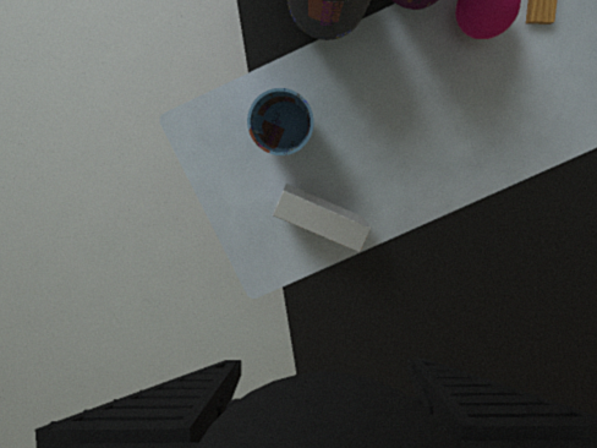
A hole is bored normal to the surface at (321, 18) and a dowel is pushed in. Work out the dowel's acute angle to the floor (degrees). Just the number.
0
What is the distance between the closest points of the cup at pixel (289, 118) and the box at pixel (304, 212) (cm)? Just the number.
3.1
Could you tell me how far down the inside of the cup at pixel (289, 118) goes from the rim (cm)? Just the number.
6.4
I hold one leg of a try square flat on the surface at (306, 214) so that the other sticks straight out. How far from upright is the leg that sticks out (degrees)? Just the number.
0
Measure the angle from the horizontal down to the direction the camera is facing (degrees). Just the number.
78
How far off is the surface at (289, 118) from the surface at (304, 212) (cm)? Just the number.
9.8
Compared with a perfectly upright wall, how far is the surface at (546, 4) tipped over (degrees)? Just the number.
90
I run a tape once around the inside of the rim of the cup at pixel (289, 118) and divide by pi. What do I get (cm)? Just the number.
4.9
